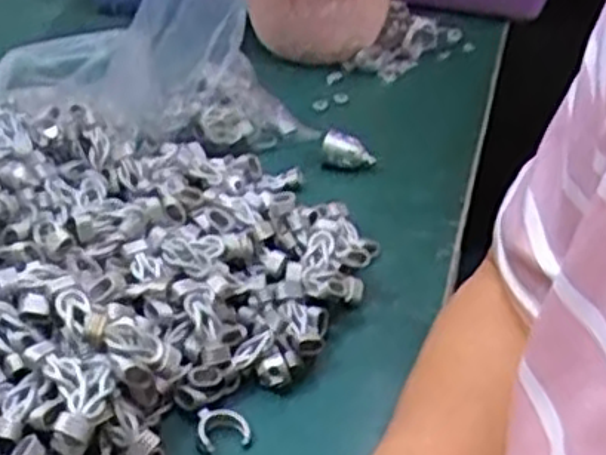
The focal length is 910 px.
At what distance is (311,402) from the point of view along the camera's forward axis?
45.3 centimetres

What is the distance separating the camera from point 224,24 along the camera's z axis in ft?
1.953

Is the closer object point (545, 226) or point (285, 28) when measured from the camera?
point (545, 226)

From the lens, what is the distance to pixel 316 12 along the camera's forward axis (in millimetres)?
733

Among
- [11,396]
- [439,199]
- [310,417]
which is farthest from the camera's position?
[439,199]

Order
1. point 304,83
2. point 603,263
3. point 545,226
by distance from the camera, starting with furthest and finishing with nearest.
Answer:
point 304,83, point 545,226, point 603,263

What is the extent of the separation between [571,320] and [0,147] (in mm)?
371

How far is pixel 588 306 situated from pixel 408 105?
0.489 metres

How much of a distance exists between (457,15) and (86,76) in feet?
1.141

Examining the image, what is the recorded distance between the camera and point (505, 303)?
345 mm

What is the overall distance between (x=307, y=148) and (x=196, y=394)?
0.262m

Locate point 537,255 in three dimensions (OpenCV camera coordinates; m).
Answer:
(0.080, 0.010, 0.312)

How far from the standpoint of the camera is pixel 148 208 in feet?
1.620

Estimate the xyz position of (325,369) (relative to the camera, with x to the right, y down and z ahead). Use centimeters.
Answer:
(1.2, 7.4, 47.0)

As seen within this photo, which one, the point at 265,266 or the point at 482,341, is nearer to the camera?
the point at 482,341

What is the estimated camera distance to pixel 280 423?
1.438ft

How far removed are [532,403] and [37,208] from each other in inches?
12.26

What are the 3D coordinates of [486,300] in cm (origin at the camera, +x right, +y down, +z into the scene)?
(7.2, 2.9, 35.7)

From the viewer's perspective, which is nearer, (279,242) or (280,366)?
(280,366)

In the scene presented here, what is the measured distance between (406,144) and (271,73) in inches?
5.76

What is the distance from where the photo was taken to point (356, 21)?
747 millimetres

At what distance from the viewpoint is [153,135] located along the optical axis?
2.002ft

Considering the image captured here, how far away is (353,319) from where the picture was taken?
19.91 inches
